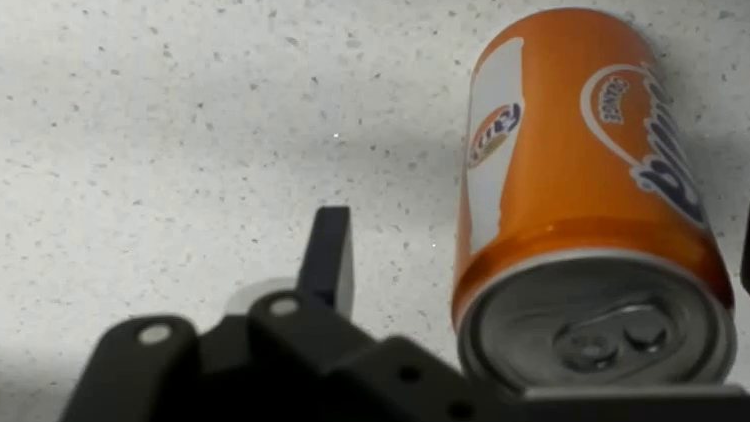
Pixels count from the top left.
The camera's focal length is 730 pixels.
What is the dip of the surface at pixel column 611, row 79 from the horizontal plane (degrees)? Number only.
89
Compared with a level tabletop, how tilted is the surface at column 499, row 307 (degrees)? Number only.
5
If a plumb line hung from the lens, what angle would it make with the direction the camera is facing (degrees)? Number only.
41
